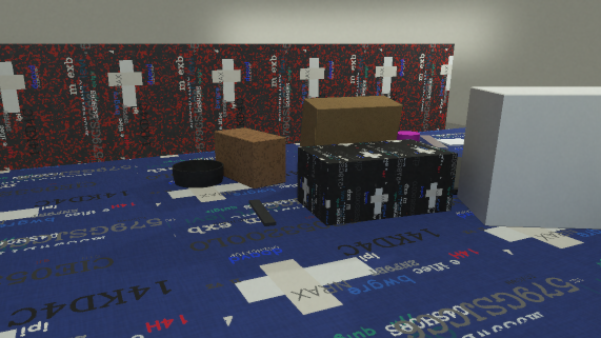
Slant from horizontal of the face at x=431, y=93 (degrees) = 90
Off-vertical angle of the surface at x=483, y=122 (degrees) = 0
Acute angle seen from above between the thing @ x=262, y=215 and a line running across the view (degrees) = 72
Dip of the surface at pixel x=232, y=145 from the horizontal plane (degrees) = 90
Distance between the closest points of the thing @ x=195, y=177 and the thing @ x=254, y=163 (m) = 0.005
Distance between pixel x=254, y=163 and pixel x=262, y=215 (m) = 0.099
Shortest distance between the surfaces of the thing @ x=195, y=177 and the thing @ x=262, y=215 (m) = 0.075
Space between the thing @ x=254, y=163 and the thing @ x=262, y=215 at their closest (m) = 0.047
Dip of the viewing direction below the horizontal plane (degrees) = 14
